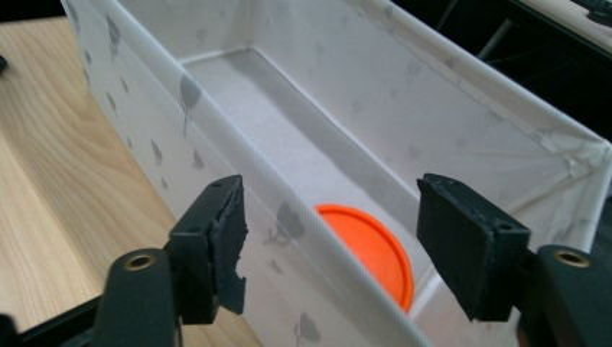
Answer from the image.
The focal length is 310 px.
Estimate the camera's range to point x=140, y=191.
33.7 centimetres
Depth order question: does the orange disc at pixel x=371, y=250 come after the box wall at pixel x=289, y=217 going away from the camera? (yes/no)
Yes
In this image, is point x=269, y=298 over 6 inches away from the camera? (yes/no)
Yes
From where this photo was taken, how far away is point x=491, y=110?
32.6 centimetres
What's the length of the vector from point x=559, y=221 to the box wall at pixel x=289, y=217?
25.5 centimetres
